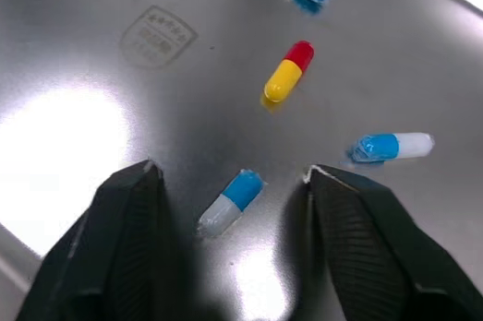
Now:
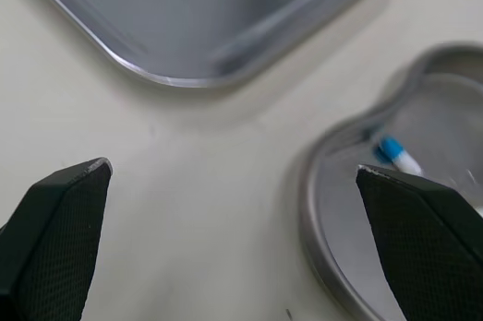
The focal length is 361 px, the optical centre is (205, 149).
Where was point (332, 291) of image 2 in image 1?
out of view
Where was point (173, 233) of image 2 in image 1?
out of view
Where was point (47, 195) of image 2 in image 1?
on the gripper
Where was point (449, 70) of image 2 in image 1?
out of view
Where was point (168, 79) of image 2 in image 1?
out of view
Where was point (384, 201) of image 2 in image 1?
on the gripper
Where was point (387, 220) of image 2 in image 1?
on the gripper
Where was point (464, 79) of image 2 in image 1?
out of view
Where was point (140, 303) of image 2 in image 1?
out of view
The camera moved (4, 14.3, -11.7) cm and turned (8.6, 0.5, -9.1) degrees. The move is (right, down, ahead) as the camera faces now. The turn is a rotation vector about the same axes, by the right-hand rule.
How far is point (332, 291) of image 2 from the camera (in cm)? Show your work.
Same point in image 1: out of view, so can't triangulate
Depth by eye ≈ 13.2 cm
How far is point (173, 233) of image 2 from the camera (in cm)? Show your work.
Same point in image 1: out of view, so can't triangulate
Depth by eye ≈ 14.2 cm
